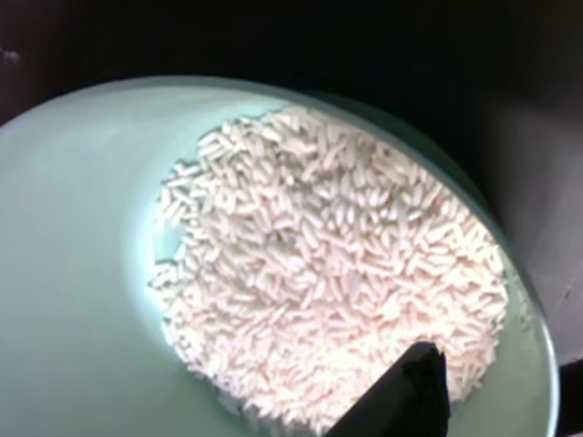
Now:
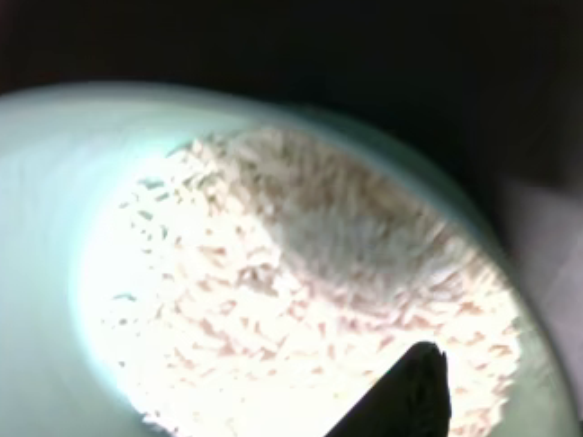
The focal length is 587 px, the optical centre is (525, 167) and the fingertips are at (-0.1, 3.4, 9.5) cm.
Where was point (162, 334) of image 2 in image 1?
[202, 292]
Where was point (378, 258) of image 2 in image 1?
[384, 219]
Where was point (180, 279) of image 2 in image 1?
[216, 243]
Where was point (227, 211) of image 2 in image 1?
[254, 183]
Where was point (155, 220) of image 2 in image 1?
[192, 193]
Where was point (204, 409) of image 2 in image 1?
[239, 356]
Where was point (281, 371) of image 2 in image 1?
[304, 318]
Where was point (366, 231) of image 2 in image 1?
[373, 197]
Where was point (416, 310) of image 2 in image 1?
[418, 262]
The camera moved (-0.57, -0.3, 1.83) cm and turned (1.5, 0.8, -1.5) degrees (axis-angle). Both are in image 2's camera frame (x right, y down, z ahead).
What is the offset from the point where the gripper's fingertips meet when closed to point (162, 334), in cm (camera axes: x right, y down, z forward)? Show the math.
Same point in image 1: (202, 292)
Lens distortion: small
Corrected for the turn = (202, 292) rotated by (-1.5, -0.8, 1.5) degrees = (186, 300)
Parallax in y = 300 - 334 = -34 px
Pixels from centre = 300 - 167 = 133 px
Depth = (focal length * move down - pixels from centre * move ahead) / parallax = (587 * (-0.3) - 133 * 1.83) / (-34) = (-176.1 - 243.39) / (-34) = -419.49 / (-34) = 12.3 cm
Right of the camera = (x - centre x) * depth / focal length = (162 - 525) * 12.3 / 587 = -7.6 cm
Down from the camera = (y - centre y) * depth / focal length = (334 - 167) * 12.3 / 587 = 3.5 cm
From the fingertips = (right, down, depth) - fingertips = (-7.6, 3.5, 12.3) - (-0.1, 3.4, 9.5) = (-7.5, 0.1, 2.8) cm
Would the fingertips close on that exact spot? no
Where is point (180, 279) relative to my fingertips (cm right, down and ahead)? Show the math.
Same point in image 1: (216, 243)
Lens distortion: small
Corrected for the turn = (216, 243) rotated by (-1.5, -0.8, 1.5) degrees = (202, 251)
Parallax in y = 251 - 279 = -28 px
Pixels from centre = 251 - 167 = 84 px
Depth = (focal length * move down - pixels from centre * move ahead) / parallax = (587 * (-0.3) - 84 * 1.83) / (-28) = (-176.1 - 153.72) / (-28) = -329.82 / (-28) = 11.8 cm
Right of the camera = (x - centre x) * depth / focal length = (180 - 525) * 11.8 / 587 = -6.9 cm
Down from the camera = (y - centre y) * depth / focal length = (279 - 167) * 11.8 / 587 = 2.3 cm
From the fingertips = (right, down, depth) - fingertips = (-6.9, 2.3, 11.8) - (-0.1, 3.4, 9.5) = (-6.8, -1.1, 2.3) cm
Would the fingertips close on that exact spot? no
